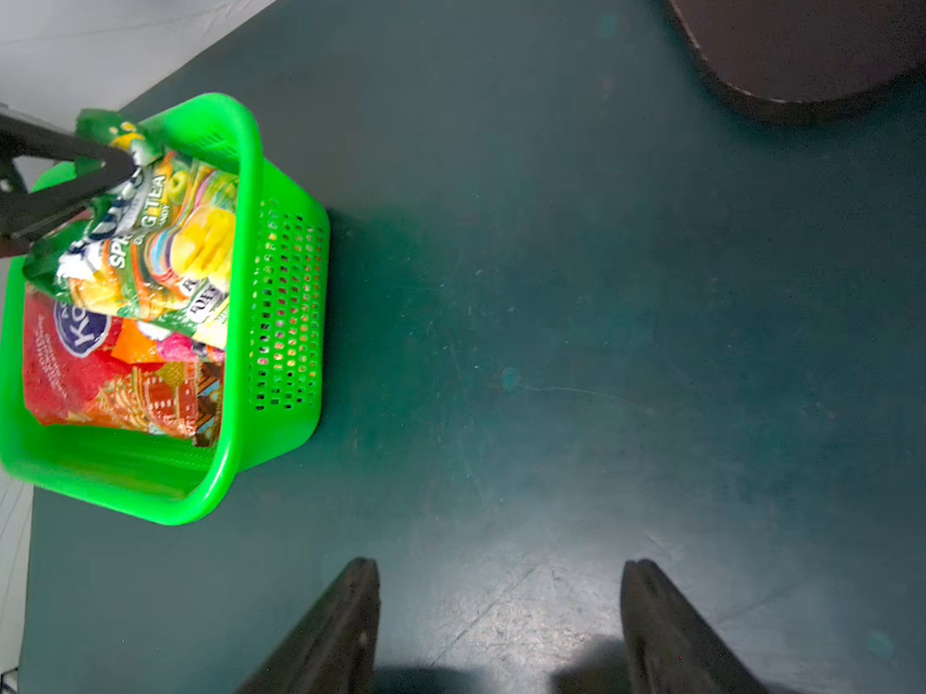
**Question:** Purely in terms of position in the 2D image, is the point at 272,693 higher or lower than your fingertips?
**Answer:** lower

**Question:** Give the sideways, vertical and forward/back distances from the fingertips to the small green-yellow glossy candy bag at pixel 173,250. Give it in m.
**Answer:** 0.211 left, 0.025 up, 0.208 forward

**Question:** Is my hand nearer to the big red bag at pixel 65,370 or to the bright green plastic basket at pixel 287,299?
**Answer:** bright green plastic basket

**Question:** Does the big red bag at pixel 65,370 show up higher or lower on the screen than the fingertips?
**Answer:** higher

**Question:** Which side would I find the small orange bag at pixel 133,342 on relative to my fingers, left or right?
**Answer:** left

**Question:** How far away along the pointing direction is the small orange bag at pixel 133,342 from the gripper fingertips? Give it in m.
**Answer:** 0.239

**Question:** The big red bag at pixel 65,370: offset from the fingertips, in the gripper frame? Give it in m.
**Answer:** 0.366 left, 0.081 down, 0.246 forward

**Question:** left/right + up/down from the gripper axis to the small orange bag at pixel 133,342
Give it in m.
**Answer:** 0.291 left, 0.052 down

